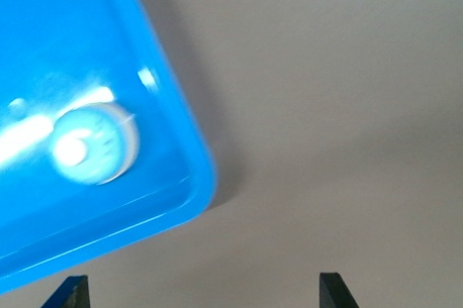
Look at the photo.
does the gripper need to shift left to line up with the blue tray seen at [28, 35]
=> yes
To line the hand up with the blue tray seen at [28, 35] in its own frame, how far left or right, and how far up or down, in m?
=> left 0.145, up 0.123
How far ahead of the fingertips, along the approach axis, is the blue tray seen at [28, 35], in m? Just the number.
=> 0.158
